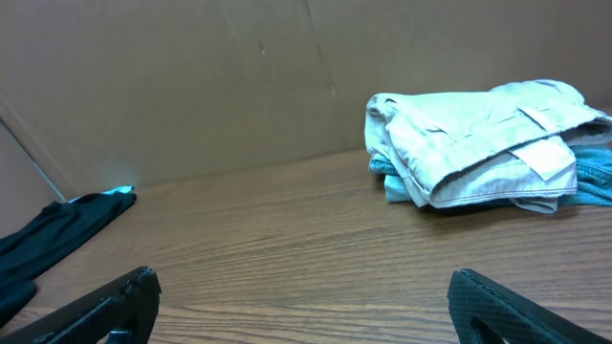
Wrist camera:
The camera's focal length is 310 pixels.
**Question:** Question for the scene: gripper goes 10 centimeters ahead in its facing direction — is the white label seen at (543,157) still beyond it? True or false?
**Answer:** true

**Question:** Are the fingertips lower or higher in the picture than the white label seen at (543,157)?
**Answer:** lower

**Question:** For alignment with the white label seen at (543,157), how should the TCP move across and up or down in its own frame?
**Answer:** right by 24.9 centimeters, down by 4.9 centimeters

